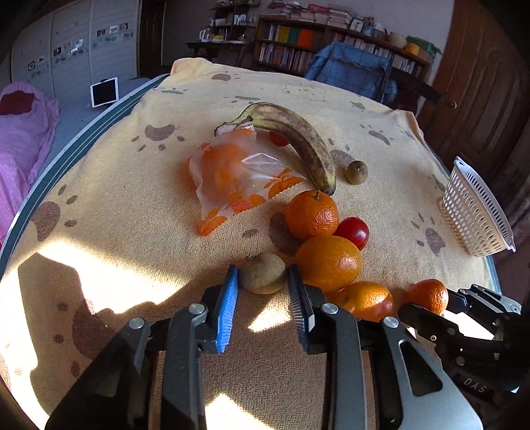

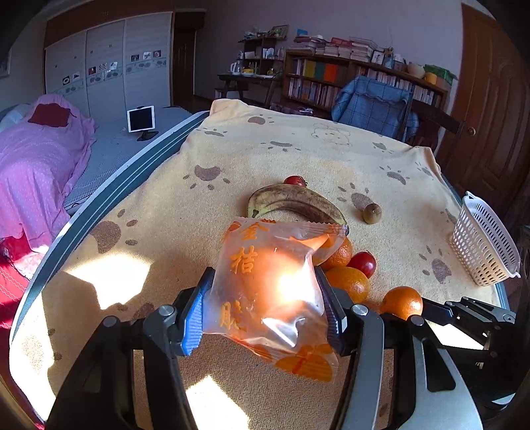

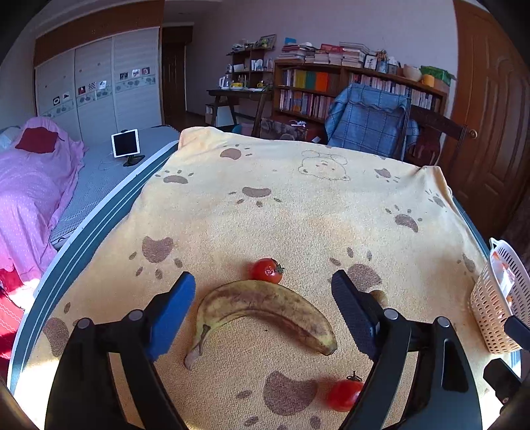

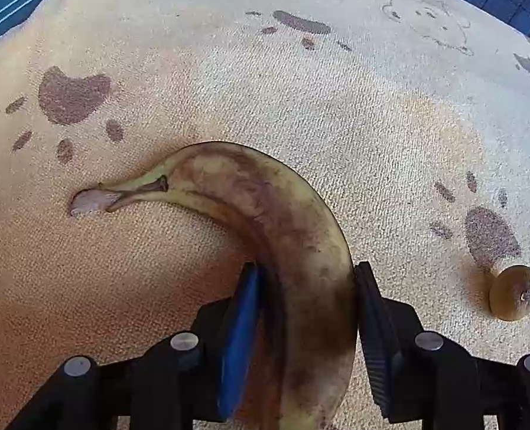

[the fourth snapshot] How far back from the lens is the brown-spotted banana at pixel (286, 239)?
11.8 cm
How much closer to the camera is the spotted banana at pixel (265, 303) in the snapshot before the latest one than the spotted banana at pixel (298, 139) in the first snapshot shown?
3.8 cm
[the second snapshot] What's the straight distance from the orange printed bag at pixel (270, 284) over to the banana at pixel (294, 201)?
15.6 cm
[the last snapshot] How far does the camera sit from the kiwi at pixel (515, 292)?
13.3 cm
